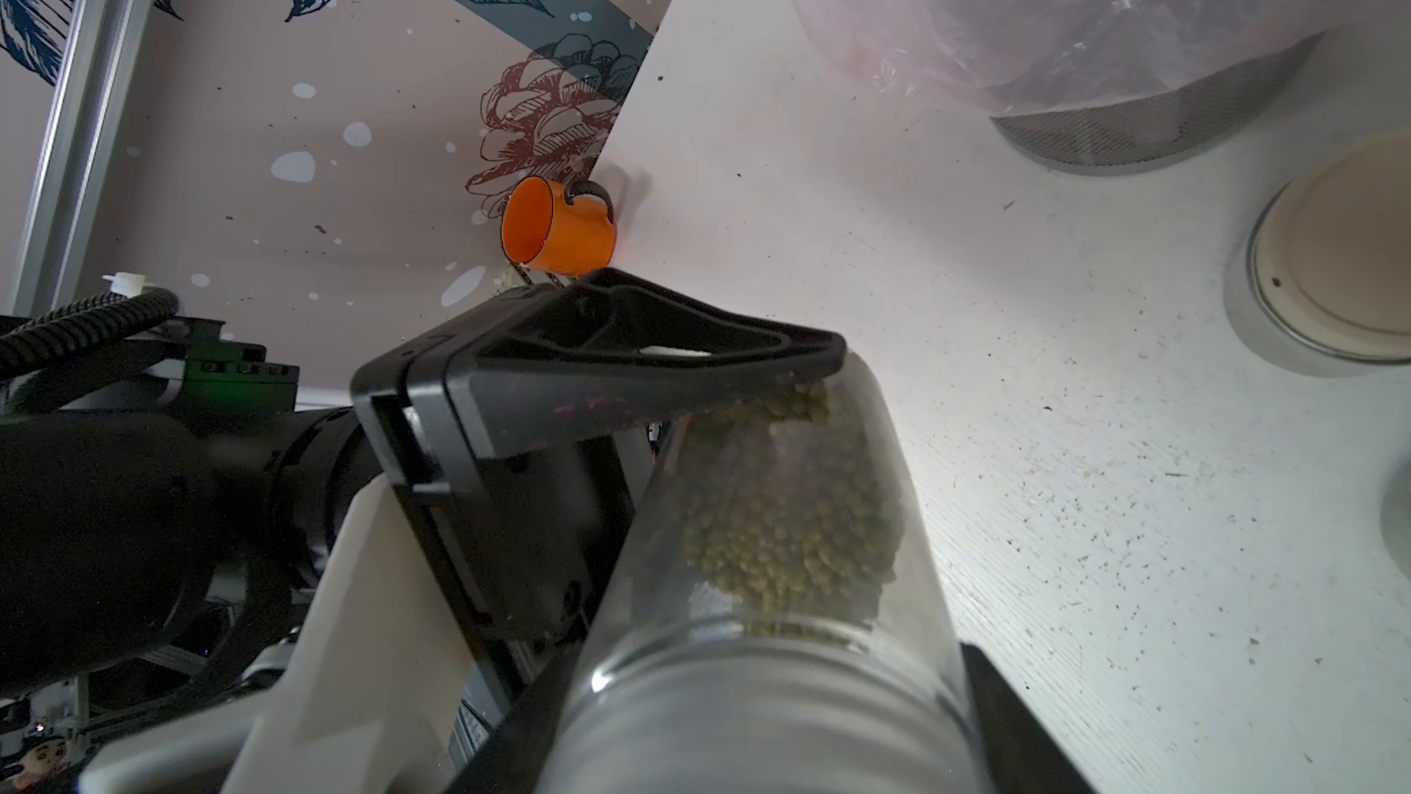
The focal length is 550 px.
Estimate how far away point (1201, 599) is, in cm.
31.4
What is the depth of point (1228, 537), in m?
0.31
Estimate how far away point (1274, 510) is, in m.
0.30
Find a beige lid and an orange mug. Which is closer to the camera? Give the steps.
Beige lid: at (1397, 245), depth ≈ 20.3 cm
Orange mug: at (561, 229), depth ≈ 54.7 cm
Compare the depths: 20.3 < 54.7
Closer: beige lid
